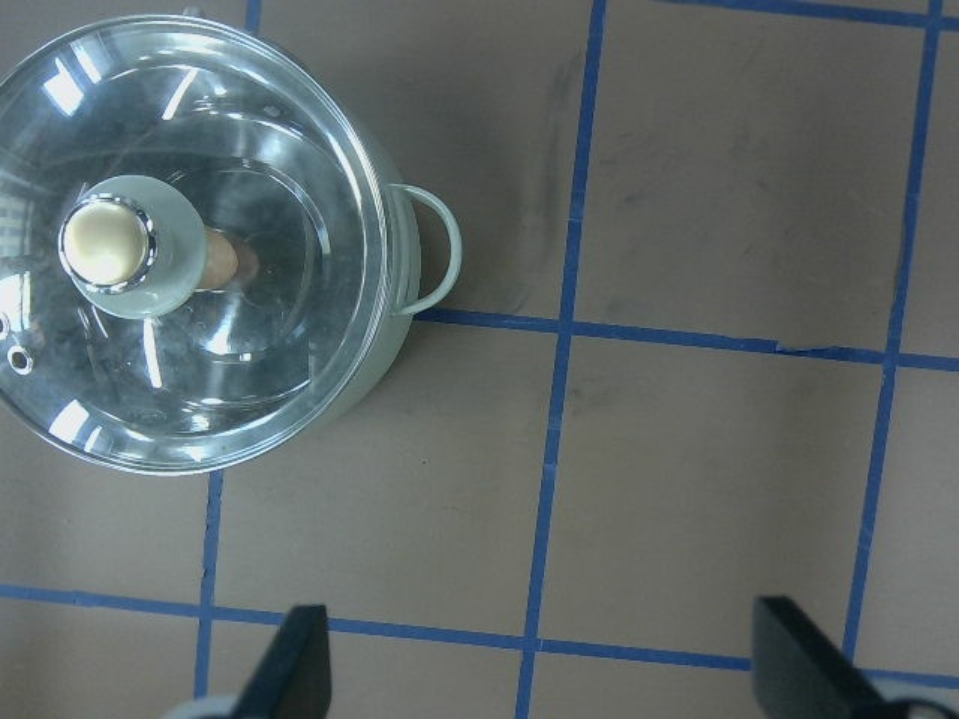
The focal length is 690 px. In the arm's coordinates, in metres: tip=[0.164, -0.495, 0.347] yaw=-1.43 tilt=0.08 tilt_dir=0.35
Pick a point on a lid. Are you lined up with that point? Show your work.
Lid: at (161, 138)
Going straight down, the gripper lands at: (509, 430)
Offset right in the image ≈ -0.214 m
Offset up in the image ≈ 0.195 m
Image right, in the arm's axes = (cos(yaw), sin(yaw)) = (cos(-1.43), sin(-1.43)) = (0.140, -0.990)
Image up, in the arm's axes = (-sin(yaw), cos(yaw)) = (0.990, 0.140)
Move = offset right · image right + offset up · image up = -0.214 · (0.140, -0.990) + 0.195 · (0.990, 0.140) = (0.163, 0.239) m
Target = tip + move = (0.164, -0.495) + (0.163, 0.239) = (0.327, -0.256) m
Length of the move = √(0.163² + 0.239²) = 0.289 m
Lined up (within 0.02 m)? 0.289 ≥ 0.02, so no
